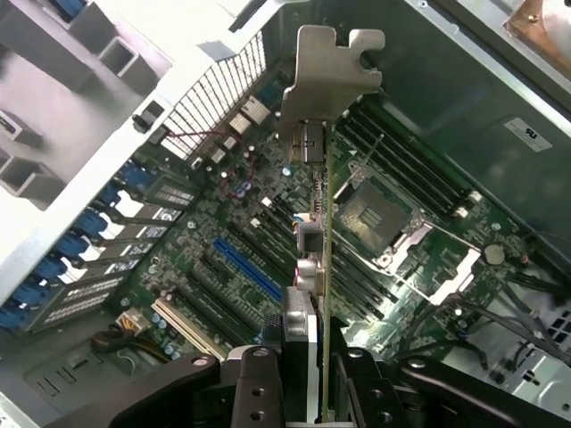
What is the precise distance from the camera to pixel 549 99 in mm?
198

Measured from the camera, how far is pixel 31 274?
22.8 centimetres

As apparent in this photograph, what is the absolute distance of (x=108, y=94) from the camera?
0.369m

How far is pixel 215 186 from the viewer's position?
13.73 inches

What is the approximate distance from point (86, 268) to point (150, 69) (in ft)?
0.714

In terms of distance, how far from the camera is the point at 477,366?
350mm

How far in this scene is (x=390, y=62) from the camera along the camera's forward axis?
11.01 inches

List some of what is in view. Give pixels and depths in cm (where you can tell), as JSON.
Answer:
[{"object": "gpu", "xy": [324, 160]}, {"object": "CPU socket", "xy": [378, 214], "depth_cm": 34.4}]

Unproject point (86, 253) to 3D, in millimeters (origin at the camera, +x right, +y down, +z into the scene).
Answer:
(-136, 24, 239)

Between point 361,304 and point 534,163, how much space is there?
0.607 feet

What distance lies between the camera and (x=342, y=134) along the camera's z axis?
0.348m

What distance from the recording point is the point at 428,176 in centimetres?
34.3

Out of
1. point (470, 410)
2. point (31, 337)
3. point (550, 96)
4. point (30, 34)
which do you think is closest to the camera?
point (470, 410)

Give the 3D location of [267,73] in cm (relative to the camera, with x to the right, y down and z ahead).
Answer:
(-1.6, -13.3, 32.2)

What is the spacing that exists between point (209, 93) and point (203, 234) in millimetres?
142

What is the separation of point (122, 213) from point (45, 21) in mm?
280

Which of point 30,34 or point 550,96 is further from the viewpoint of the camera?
point 30,34

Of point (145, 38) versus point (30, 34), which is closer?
point (30, 34)
